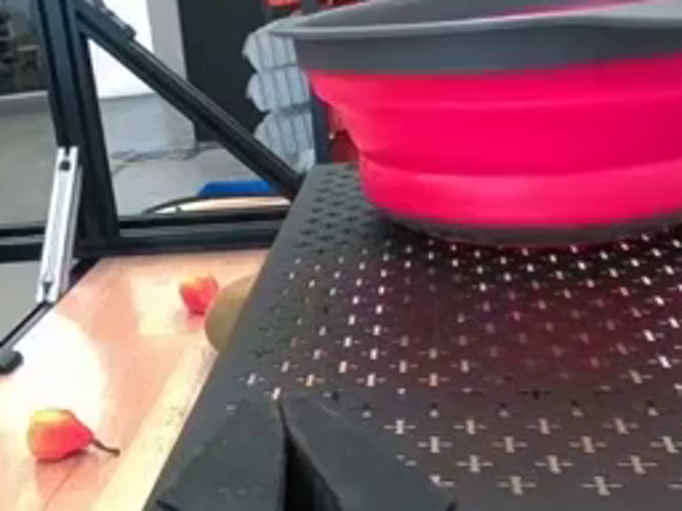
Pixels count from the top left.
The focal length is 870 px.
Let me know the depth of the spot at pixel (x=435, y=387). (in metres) Looks like 0.240 m.
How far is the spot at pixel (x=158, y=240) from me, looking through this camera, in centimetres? Close to 104.2 cm.
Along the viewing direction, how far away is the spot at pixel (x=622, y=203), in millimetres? That's 316 mm.
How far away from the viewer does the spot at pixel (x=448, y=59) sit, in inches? 11.2 in.
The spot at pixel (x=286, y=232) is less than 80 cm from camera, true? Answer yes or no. yes
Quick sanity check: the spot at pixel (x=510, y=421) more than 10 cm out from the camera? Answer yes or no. yes
